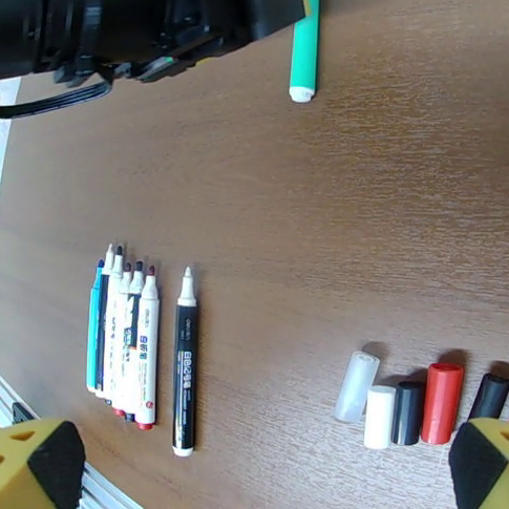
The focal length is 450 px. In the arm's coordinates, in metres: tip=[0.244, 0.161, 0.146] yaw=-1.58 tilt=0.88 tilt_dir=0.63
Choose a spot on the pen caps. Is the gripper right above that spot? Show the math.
Pen caps: pixel (442, 402)
Spot straight below the gripper: (440, 366)
Error right in the image ≈ 0.001 m
Error up in the image ≈ -0.017 m
Image right, in the arm's axes = (cos(yaw), sin(yaw)) = (cos(-1.58), sin(-1.58)) = (-0.009, -1.000)
Image up, in the arm's axes = (-sin(yaw), cos(yaw)) = (1.000, -0.009)
Move = error right × image right + error up × image up = 0.001 × (-0.009, -1.000) + (-0.017) × (1.000, -0.009) = (-0.017, -0.001) m
Goal = tip + move = (0.244, 0.161) + (-0.017, -0.001) = (0.227, 0.160) m
Length of the move = √((-0.017)² + (-0.001)²) = 0.017 m
Lined up (within 0.02 m)? 0.017 < 0.02, so yes
